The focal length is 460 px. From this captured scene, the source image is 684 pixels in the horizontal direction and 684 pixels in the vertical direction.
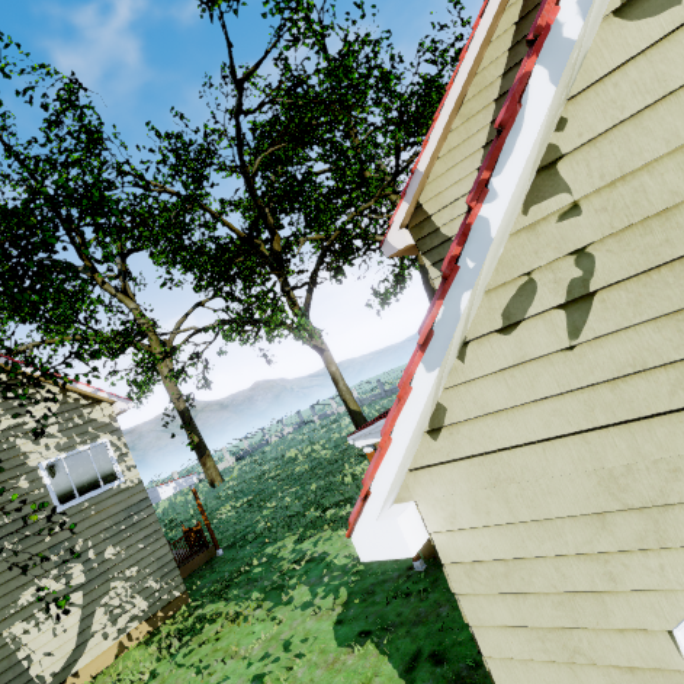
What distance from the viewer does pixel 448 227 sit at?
8.18 meters

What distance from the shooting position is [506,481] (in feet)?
10.5

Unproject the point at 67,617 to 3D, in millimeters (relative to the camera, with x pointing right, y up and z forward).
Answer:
(-6889, -6918, 10780)

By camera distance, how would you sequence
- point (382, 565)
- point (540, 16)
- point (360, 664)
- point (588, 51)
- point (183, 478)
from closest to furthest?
1. point (540, 16)
2. point (588, 51)
3. point (360, 664)
4. point (382, 565)
5. point (183, 478)

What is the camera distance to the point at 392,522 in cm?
341

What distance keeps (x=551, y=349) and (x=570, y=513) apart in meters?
1.05

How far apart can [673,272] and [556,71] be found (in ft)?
3.83

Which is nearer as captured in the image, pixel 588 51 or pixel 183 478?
pixel 588 51

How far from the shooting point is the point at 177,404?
33.6m

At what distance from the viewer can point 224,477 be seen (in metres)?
36.8

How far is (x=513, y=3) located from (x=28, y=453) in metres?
13.9

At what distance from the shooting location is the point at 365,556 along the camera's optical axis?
3.61m

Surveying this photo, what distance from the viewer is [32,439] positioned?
11.7m

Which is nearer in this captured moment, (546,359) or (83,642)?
(546,359)

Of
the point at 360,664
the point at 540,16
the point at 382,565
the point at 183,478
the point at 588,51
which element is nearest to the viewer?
the point at 540,16

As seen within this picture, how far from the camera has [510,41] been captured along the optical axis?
721 centimetres

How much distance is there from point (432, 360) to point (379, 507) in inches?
48.2

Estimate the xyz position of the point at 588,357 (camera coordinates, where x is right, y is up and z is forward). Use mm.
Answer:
(1415, -101, 2832)

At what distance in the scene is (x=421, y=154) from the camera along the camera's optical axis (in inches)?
311

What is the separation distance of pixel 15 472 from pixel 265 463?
25480 mm

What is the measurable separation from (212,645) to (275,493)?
45.3 ft

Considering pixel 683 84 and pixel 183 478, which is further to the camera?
pixel 183 478

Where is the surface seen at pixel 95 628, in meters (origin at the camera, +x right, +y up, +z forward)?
(-6.38, -7.38, 11.14)
